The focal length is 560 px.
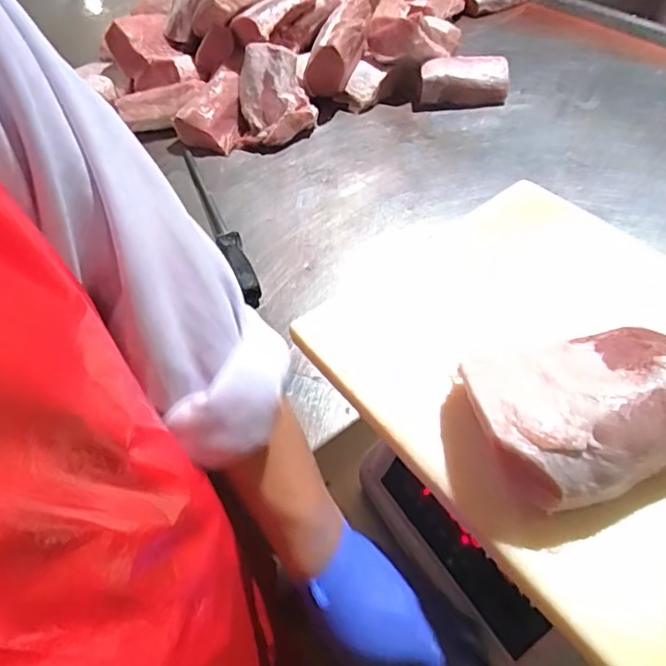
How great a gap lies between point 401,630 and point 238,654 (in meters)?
0.116

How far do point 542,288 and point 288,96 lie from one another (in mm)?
586

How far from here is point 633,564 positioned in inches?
13.82

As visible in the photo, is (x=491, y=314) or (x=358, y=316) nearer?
(x=491, y=314)

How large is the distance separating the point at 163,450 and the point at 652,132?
3.317 ft

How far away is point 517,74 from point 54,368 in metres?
1.148

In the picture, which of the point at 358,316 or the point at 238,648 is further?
the point at 358,316

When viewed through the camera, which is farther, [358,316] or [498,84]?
[498,84]

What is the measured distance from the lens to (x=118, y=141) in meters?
0.298

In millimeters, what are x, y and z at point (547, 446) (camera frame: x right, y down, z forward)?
(124, 65, 338)

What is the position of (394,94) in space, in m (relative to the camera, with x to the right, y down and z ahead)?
(0.119, -0.460, 1.051)

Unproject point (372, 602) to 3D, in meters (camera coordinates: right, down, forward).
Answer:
(0.027, 0.186, 0.408)

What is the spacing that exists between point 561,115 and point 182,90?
27.71 inches

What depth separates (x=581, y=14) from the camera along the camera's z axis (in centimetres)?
136.0

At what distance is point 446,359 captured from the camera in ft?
2.254

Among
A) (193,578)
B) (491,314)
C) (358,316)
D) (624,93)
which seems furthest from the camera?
(624,93)

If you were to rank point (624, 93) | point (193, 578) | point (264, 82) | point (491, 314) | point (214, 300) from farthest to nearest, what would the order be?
point (624, 93)
point (264, 82)
point (491, 314)
point (214, 300)
point (193, 578)

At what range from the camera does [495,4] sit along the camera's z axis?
1360 mm

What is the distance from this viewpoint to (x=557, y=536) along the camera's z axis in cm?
36.3

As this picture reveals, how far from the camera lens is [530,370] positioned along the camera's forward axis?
0.373m

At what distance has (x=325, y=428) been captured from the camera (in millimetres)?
637

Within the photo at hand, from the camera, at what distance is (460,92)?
103.1 centimetres

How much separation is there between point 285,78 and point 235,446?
2.589 ft
